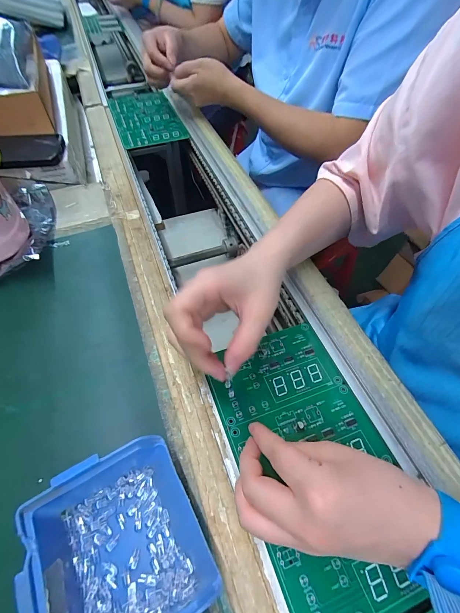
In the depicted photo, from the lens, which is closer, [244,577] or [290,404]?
[244,577]

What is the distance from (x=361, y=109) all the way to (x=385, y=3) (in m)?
0.117

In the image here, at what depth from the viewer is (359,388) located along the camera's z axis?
0.269 metres

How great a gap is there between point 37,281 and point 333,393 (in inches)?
13.78

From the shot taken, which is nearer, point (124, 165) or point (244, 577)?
point (244, 577)

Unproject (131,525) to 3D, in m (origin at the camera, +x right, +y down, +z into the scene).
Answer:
(-0.071, 0.161, 0.201)

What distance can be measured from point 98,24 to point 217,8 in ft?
1.334

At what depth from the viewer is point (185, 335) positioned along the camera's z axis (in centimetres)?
20.2

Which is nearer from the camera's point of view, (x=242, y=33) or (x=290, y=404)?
(x=290, y=404)

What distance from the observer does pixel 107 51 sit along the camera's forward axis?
113.9cm

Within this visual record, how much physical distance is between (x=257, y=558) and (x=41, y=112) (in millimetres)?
606

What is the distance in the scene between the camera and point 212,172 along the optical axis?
1.647ft

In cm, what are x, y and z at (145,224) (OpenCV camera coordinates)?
(-11.7, -11.0, 41.3)

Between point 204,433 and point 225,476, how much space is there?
3.8 cm

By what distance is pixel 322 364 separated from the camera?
0.294 metres

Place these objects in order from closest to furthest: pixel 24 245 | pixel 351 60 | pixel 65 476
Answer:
pixel 65 476 → pixel 24 245 → pixel 351 60

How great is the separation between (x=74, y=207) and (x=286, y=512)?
45.1 centimetres

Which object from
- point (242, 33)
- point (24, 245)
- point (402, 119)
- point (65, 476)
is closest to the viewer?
point (65, 476)

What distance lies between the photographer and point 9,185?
41.6 centimetres

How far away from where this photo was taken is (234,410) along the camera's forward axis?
26.4 centimetres

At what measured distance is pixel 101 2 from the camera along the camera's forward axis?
4.621 feet

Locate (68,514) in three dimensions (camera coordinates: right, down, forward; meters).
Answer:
(-0.119, 0.155, 0.204)

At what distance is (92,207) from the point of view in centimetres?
43.0
